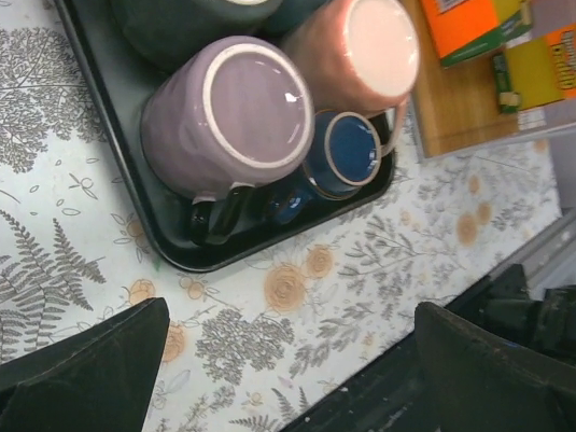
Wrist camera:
How far do I need to slide sideways to line up with the purple mug at (x=244, y=111), in cm? Use signs: + is right.
=> -2.7
Would moving the gripper 30 centimetres in its pointing direction leave it still before the purple mug at (x=244, y=111)?
=> No
